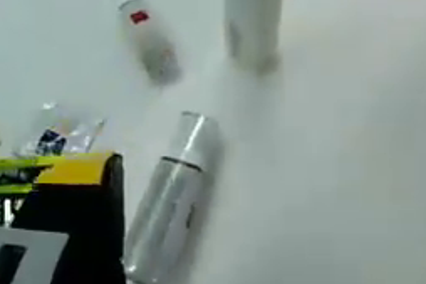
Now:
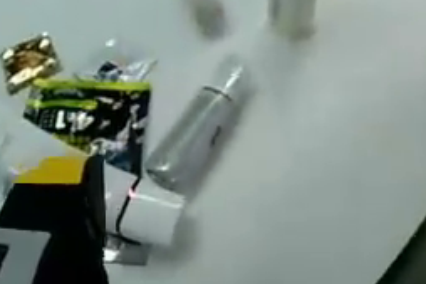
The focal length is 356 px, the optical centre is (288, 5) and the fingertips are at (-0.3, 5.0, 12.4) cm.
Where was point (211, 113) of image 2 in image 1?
[176, 190]
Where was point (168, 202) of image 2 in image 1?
out of view
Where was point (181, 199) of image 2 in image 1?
out of view
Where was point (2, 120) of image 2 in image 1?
out of view
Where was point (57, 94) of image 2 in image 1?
[0, 178]
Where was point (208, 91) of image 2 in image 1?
[168, 162]
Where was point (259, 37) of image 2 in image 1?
[218, 75]
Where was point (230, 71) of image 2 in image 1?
[191, 131]
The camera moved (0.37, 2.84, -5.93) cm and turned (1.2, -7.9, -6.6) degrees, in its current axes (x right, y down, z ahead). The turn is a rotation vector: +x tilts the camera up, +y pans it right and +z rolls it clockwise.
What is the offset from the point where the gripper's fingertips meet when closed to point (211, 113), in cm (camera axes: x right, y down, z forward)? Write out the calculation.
Match in image 1: (176, 190)
Lens distortion: too large to triangulate
Depth ≈ 24.6 cm
Right of the camera ≈ -5.6 cm
Down from the camera ≈ 7.8 cm
Offset = (right, down, depth) - fingertips = (-5.6, 7.8, 24.6) - (-0.3, 5.0, 12.4) = (-5.3, 2.8, 12.2) cm
Between the fingers? no
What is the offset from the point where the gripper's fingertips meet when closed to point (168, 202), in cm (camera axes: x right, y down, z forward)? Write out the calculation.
Match in image 1: out of view, so can't triangulate
Depth ≈ 18.7 cm
Right of the camera ≈ -7.4 cm
Down from the camera ≈ 12.2 cm
Offset = (right, down, depth) - fingertips = (-7.4, 12.2, 18.7) - (-0.3, 5.0, 12.4) = (-7.1, 7.2, 6.3) cm
Between the fingers? no
